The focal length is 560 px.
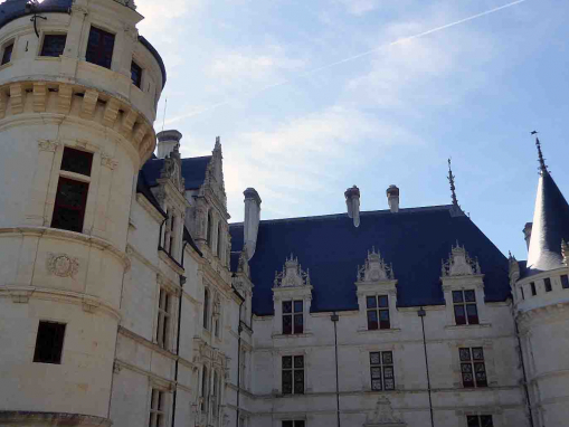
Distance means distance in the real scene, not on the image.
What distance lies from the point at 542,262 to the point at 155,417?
19.6 meters

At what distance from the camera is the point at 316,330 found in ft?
106

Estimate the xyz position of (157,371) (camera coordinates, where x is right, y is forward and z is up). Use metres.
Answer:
(-4.30, 18.80, -5.34)

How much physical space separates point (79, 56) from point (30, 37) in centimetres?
140

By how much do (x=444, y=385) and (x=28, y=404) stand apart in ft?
78.3

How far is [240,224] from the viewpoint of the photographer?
39315 mm

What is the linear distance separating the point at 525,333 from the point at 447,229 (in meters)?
9.42

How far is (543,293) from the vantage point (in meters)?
26.6

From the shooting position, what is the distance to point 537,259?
27797 mm

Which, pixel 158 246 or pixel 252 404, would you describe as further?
pixel 252 404

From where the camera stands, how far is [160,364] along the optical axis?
19135 mm

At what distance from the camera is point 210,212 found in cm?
2647

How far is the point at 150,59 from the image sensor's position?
614 inches

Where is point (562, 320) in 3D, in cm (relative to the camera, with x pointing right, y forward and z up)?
(1289, 2579, -495)

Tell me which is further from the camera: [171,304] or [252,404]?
[252,404]

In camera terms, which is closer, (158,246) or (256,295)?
(158,246)

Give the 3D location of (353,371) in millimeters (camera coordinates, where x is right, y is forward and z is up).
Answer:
(3858, 30964, -8810)

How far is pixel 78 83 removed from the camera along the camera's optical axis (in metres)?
13.3

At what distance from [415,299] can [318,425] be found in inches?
353

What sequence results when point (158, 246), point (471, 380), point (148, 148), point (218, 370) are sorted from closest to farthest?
point (148, 148), point (158, 246), point (218, 370), point (471, 380)

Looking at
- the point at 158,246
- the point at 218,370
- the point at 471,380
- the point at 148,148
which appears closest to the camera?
the point at 148,148

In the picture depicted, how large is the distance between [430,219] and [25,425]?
3032 cm

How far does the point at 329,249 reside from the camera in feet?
121
